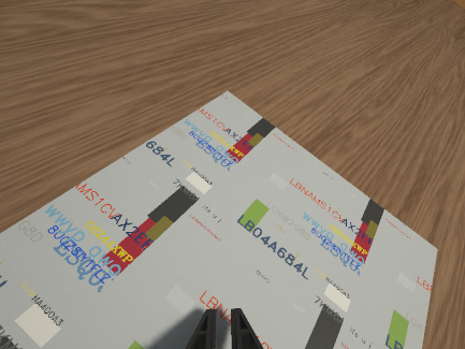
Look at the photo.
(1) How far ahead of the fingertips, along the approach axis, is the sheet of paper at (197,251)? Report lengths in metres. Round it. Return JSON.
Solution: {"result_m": 0.03}
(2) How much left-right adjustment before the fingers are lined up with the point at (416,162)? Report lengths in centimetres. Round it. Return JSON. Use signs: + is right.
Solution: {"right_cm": 19}
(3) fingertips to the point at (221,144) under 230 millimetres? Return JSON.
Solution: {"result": true}
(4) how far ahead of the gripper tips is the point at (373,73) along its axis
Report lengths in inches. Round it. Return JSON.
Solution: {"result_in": 11}
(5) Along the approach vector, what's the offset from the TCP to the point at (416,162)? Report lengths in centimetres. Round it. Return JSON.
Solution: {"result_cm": 16}
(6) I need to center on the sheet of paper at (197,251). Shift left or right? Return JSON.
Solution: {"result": "left"}
